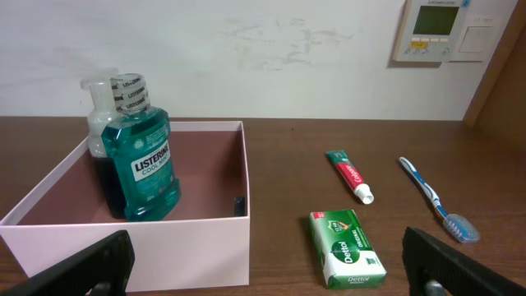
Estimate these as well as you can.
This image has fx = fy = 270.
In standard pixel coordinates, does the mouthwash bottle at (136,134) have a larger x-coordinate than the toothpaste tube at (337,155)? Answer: no
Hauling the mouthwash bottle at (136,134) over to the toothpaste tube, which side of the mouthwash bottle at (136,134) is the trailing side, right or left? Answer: left
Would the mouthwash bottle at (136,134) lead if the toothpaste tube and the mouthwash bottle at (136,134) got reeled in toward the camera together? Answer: yes
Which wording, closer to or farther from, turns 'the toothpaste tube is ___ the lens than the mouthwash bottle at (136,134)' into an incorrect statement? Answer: closer to
